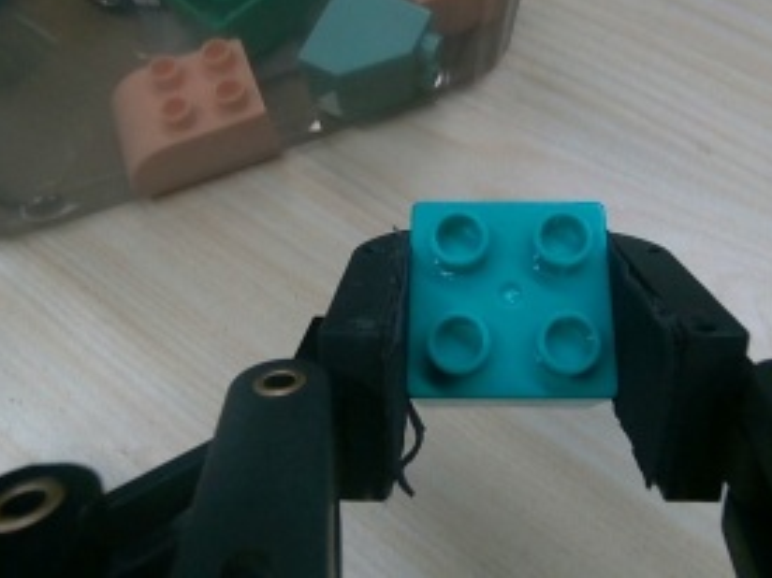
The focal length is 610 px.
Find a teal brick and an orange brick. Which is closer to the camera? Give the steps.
Teal brick: at (509, 298), depth ≈ 9.5 cm
Orange brick: at (195, 133), depth ≈ 17.8 cm
Depths: 9.5 < 17.8
Closer to the camera: teal brick
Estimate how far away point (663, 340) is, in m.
0.07
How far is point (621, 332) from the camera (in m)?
0.09
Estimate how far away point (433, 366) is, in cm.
9.1
